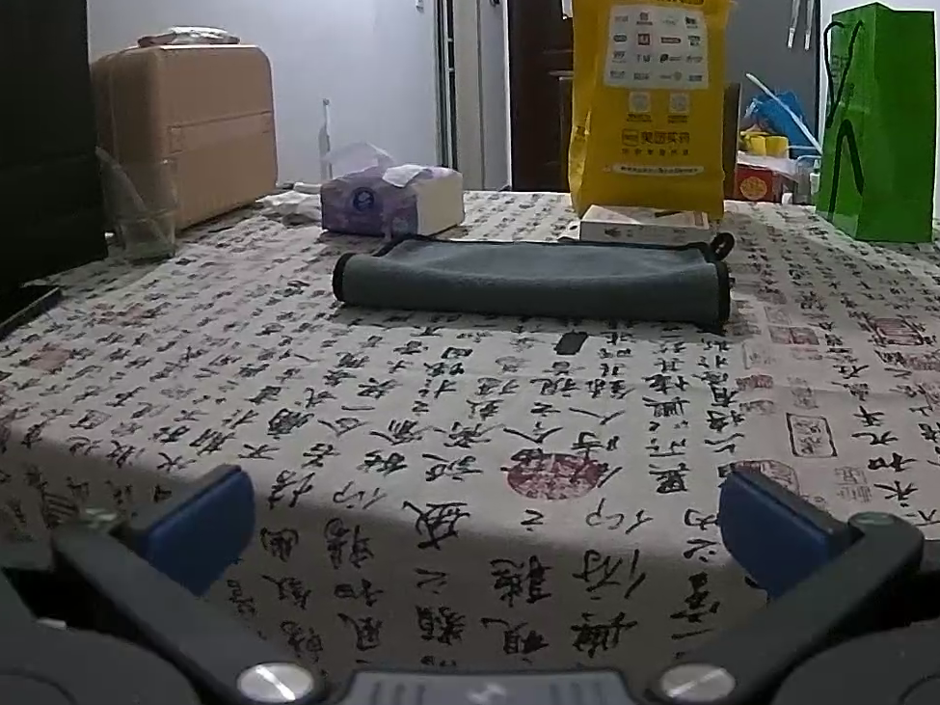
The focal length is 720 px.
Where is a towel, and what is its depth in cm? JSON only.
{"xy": [532, 277], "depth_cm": 50.9}
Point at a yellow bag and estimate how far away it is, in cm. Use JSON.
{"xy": [648, 87], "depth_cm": 75.4}
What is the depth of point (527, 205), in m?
0.930
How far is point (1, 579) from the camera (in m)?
0.062
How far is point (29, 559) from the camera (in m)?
0.073
